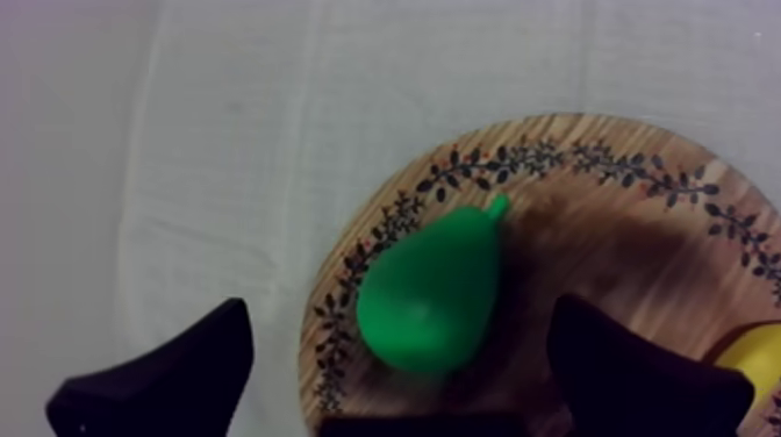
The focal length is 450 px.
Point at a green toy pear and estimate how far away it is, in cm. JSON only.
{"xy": [427, 298], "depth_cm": 19.2}
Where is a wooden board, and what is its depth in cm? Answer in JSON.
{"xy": [640, 229], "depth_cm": 20.6}
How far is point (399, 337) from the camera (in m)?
0.196
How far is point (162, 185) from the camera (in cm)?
35.1
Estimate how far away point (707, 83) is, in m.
0.193
